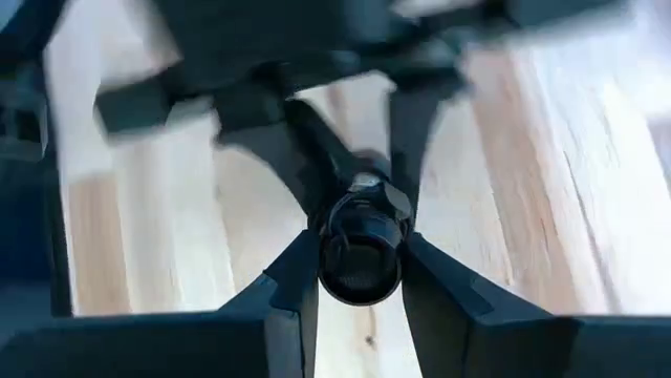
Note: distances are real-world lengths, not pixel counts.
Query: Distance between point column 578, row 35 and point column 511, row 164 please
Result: 0.089 m
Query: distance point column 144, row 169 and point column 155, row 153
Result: 0.015 m
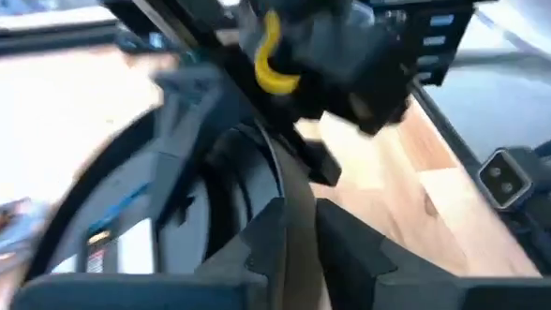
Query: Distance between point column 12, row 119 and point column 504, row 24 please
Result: 2.411 m
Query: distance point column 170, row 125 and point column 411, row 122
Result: 0.328 m
